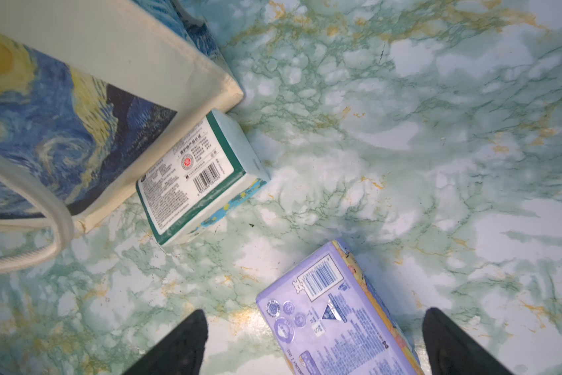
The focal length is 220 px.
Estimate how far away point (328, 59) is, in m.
0.282
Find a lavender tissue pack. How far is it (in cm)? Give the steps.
Pixel: (346, 349)
Opposite edges: (292, 371), (389, 312)
Span in pixels = sqrt((389 - 292)**2 + (371 - 312)**2) = 114 px
Real span ~ 9.9 cm
Depth = focal length * real span / span in pixels = 220 * 9.9 / 114 = 19.1 cm
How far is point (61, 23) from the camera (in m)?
0.154
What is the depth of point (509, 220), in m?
0.216
